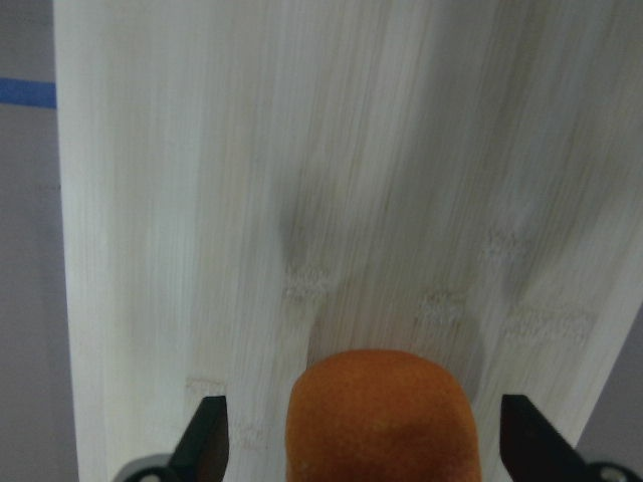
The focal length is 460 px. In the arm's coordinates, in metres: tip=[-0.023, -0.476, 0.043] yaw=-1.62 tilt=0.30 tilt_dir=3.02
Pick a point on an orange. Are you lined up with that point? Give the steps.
Orange: pixel (378, 416)
Where the gripper would land: (360, 409)
Gap right in the image ≈ 0.005 m
Gap up in the image ≈ 0.007 m
Image right, in the arm's axes = (cos(yaw), sin(yaw)) = (cos(-1.62), sin(-1.62)) = (-0.049, -0.999)
Image up, in the arm's axes = (-sin(yaw), cos(yaw)) = (0.999, -0.049)
Move = gap right · image right + gap up · image up = 0.005 · (-0.049, -0.999) + 0.007 · (0.999, -0.049) = (0.007, -0.005) m
Goal = tip + move = (-0.023, -0.476) + (0.007, -0.005) = (-0.016, -0.481) m
Length of the move = √(0.007² + (-0.005)²) = 0.009 m
Lined up (within 0.02 m)? 0.009 < 0.02, so yes
